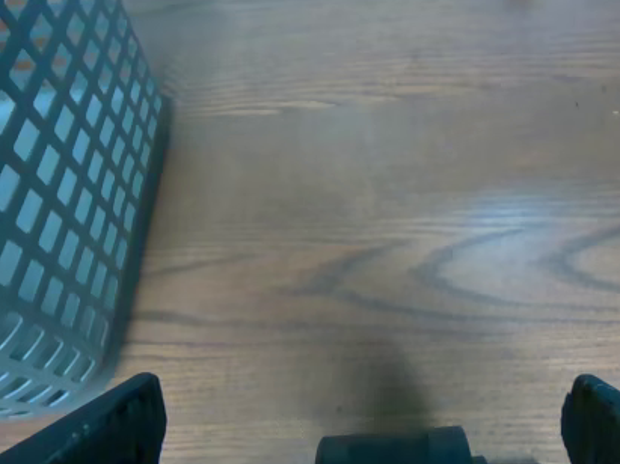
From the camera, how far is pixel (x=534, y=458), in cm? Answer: 33.0
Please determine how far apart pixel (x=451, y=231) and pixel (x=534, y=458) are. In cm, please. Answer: 19.4
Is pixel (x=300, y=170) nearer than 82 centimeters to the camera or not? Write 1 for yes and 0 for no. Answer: 1
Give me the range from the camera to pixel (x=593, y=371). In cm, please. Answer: 35.1
